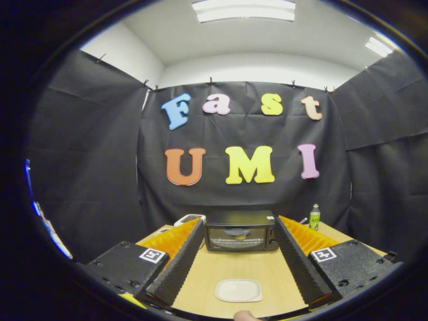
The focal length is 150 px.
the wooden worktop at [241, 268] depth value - 42.6 centimeters
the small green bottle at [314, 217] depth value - 62.1 centimeters
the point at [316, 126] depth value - 105.0 centimeters
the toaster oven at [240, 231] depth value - 55.2 centimeters
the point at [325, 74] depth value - 121.1 centimeters
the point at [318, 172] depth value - 93.1 centimeters
